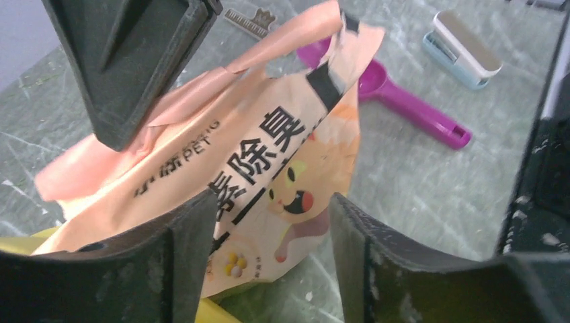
1. The bag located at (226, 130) — left of the gripper or not? Reply YES or NO.
YES.
2. Distance the end effector must still advance to draw level with the magenta scoop?
20.2 cm.
3. What is the projected distance from the fingertips to the bag along the approach direction?
3.4 cm.
4. How far left or right should I steer the arm to line up with the magenta scoop?
Right: 11.2 cm.
